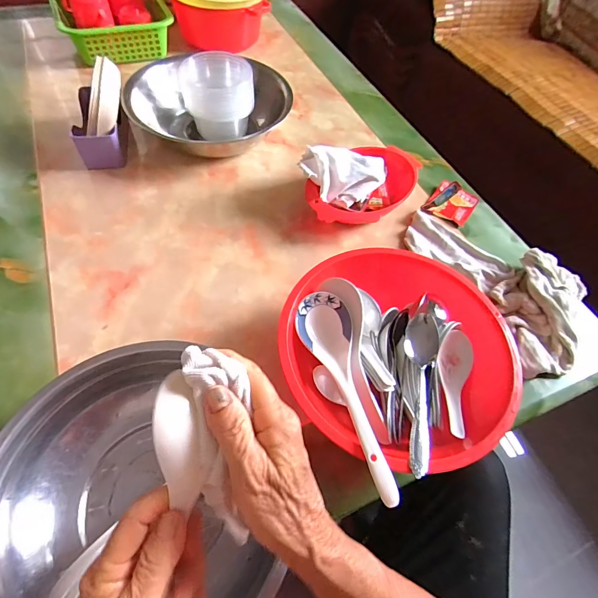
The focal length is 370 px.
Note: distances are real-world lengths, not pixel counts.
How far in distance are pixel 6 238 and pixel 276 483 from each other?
0.537 meters

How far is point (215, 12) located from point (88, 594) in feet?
3.224

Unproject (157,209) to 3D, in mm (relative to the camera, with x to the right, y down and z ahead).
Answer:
(-218, -138, 570)

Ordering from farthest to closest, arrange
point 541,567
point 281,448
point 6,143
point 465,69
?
point 465,69
point 541,567
point 6,143
point 281,448

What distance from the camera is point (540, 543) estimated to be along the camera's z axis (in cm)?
79.9

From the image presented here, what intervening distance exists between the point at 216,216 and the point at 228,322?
19.0 centimetres

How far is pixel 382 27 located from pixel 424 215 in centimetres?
103.4

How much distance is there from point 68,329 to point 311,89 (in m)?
0.668

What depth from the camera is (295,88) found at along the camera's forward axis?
2.604 ft

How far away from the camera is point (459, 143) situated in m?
1.220

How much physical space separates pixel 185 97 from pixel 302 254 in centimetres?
35.0

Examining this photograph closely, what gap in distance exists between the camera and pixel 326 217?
0.528 m

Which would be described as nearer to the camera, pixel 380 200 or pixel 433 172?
pixel 380 200

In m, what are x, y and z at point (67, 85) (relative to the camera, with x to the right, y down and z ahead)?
(-0.458, -0.422, 0.732)

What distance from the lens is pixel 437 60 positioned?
112.8cm

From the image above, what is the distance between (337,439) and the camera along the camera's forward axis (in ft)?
1.095

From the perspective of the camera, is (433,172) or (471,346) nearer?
(471,346)

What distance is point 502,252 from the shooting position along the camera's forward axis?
57.8 centimetres

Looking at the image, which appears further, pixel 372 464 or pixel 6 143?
pixel 6 143

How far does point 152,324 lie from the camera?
466mm

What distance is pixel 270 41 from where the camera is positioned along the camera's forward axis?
35.69 inches

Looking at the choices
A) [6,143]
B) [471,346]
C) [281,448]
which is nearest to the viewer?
[281,448]

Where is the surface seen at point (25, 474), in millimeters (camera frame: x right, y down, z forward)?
(-245, 157, 331)
